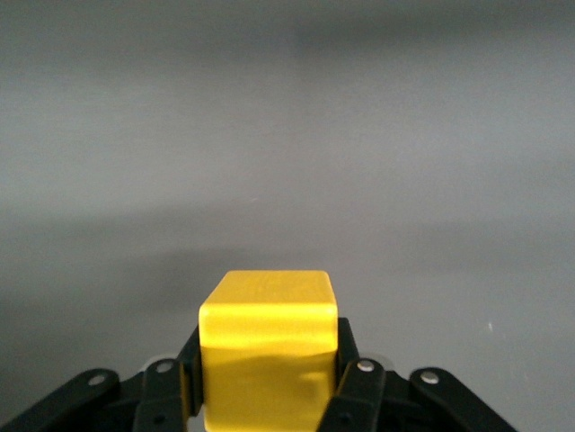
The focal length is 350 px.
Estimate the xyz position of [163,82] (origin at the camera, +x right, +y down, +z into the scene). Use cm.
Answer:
(-12.3, -13.1, 33.6)

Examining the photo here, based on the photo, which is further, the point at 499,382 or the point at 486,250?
the point at 499,382

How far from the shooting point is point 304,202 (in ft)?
1.202

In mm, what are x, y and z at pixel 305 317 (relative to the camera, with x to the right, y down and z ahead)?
(5, 34, 120)

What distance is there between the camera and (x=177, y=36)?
12.85 inches

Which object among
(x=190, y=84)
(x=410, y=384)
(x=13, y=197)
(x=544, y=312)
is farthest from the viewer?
(x=544, y=312)

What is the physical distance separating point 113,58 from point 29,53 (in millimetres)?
79

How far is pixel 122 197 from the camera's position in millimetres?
363

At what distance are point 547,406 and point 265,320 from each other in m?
0.501

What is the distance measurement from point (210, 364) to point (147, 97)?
298 millimetres

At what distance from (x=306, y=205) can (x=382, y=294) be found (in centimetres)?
13.5

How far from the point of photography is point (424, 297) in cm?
39.5

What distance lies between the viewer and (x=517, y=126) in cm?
35.1

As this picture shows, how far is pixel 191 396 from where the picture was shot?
0.124 m

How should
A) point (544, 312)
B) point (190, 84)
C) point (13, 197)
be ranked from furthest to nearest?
point (544, 312)
point (13, 197)
point (190, 84)

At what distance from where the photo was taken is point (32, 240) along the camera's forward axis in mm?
374

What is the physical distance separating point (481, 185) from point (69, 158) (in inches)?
16.87

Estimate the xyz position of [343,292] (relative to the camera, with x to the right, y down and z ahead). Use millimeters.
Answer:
(60, 84, 392)

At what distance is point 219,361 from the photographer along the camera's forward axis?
0.395 feet

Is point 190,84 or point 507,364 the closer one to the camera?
point 190,84

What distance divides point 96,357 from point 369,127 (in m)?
0.407

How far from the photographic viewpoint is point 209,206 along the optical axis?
36.7 cm

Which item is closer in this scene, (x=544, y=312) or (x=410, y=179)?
(x=410, y=179)
